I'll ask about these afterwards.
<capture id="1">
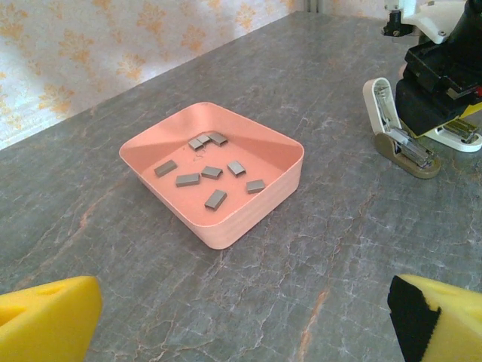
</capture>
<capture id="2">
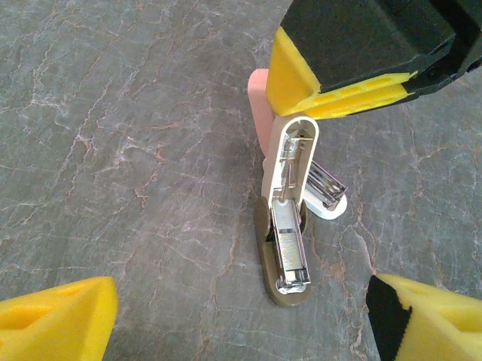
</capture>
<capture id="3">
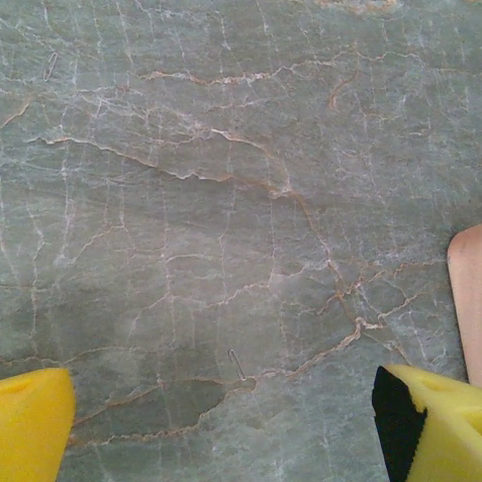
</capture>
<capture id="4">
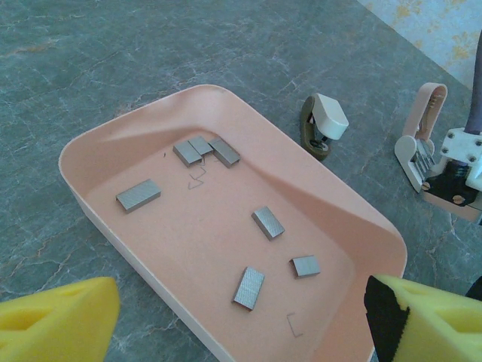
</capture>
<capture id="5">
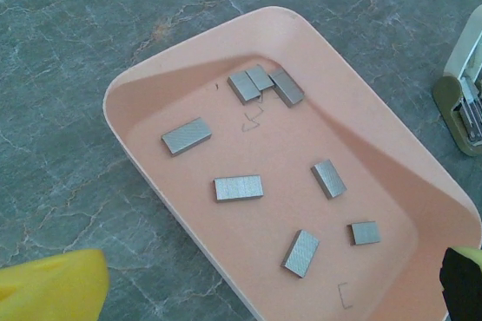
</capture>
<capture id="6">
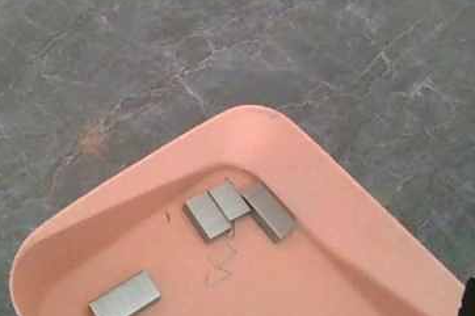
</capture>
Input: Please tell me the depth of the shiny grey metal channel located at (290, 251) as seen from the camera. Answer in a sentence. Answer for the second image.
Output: That's 177 mm.
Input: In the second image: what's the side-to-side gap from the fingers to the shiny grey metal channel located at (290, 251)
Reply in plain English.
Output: Roughly 29 mm to the right for the shiny grey metal channel located at (290, 251).
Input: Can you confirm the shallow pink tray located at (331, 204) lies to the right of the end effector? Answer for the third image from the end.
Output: yes
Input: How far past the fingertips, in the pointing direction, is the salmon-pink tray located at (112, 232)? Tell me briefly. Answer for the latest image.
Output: The salmon-pink tray located at (112, 232): 97 mm.
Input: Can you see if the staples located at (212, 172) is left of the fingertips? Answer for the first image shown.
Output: yes
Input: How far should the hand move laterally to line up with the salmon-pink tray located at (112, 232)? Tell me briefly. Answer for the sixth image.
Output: About 37 mm to the left, I think.
